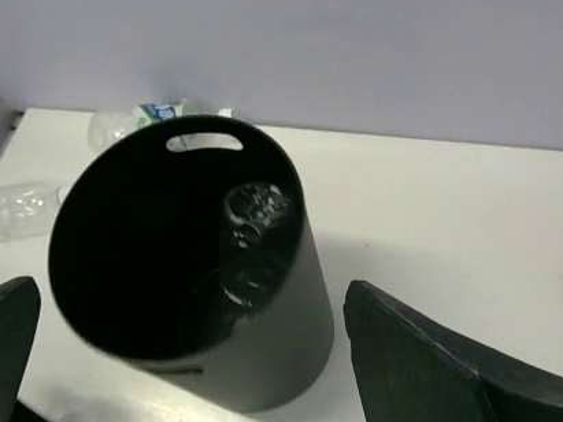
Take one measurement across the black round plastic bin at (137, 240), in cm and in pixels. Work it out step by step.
Actual span ≈ 18.4 cm
Edges: (56, 304), (312, 241)
Span in the image = √((312 - 56)² + (304 - 241)²) = 264 px
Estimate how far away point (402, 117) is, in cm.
60.9
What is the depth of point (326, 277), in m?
0.586
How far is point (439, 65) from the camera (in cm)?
52.4
